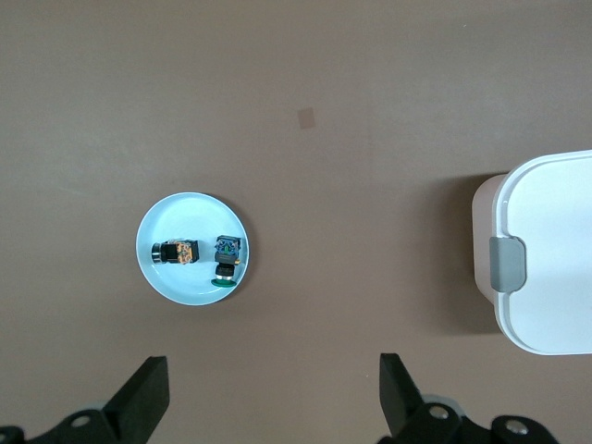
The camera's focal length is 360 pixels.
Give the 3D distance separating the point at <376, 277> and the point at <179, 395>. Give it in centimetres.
40.1
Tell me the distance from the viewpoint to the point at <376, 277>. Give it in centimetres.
57.4
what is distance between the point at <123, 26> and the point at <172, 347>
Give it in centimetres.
52.6
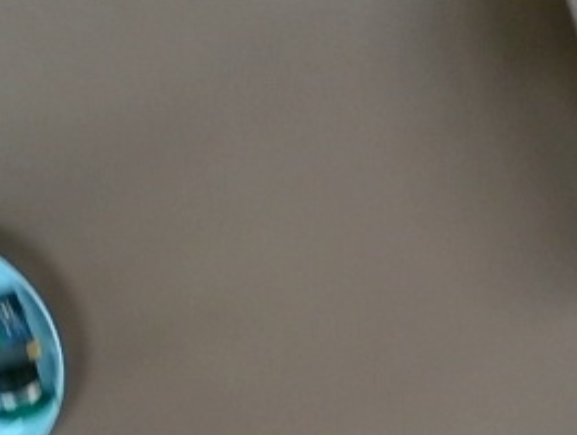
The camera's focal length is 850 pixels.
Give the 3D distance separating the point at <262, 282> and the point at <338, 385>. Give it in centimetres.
9.1
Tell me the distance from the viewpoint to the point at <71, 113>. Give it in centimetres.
48.6
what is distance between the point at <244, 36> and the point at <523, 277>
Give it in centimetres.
23.3
